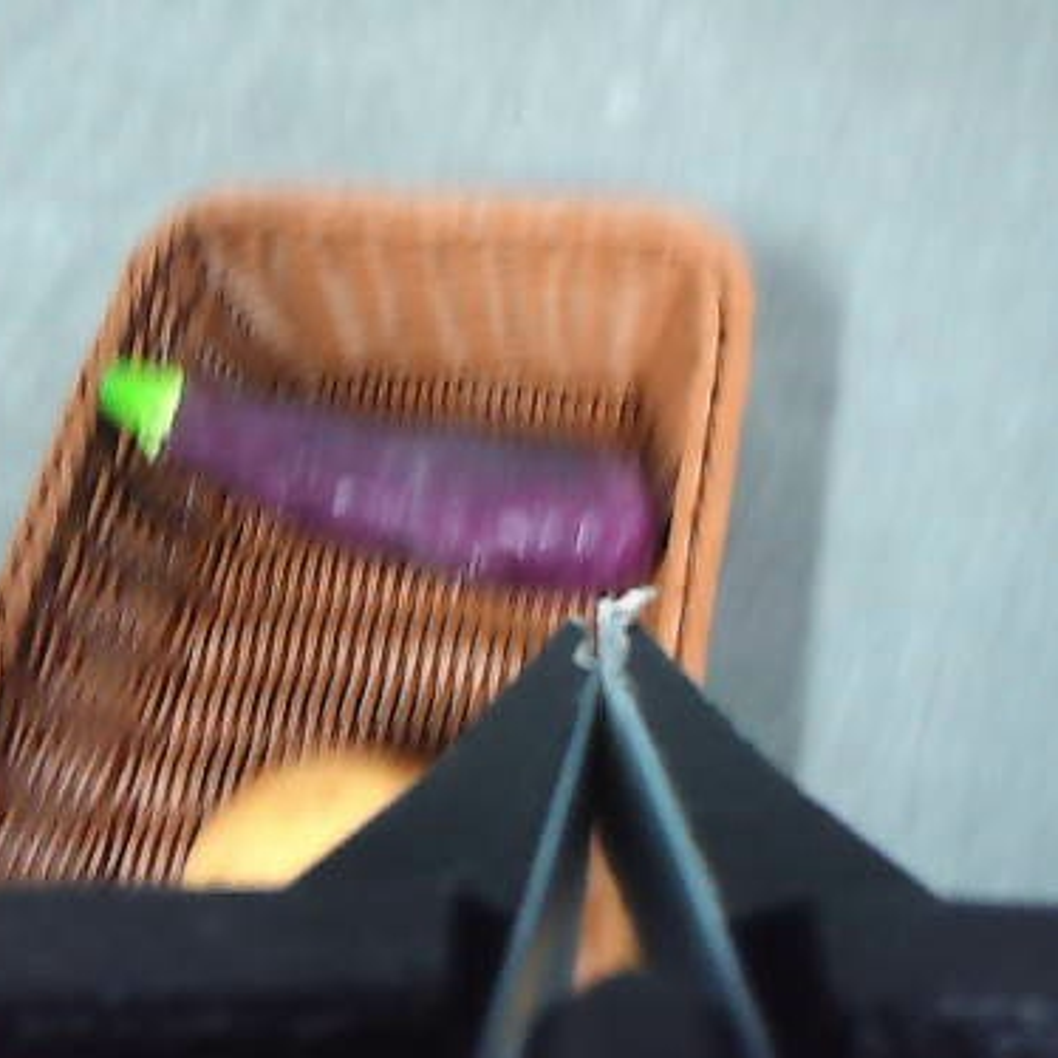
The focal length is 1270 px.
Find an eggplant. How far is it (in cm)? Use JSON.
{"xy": [502, 510], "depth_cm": 32.4}
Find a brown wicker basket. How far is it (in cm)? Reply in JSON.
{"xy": [171, 646], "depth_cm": 37.2}
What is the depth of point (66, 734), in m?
0.344
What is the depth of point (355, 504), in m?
0.334
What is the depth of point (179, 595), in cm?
37.5
